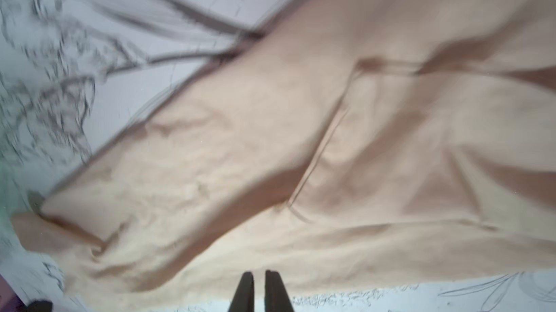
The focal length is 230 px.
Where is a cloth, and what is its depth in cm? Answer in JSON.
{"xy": [378, 154], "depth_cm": 17.0}
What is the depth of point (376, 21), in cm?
14.0
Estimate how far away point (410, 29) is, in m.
0.14
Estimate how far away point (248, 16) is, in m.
0.16
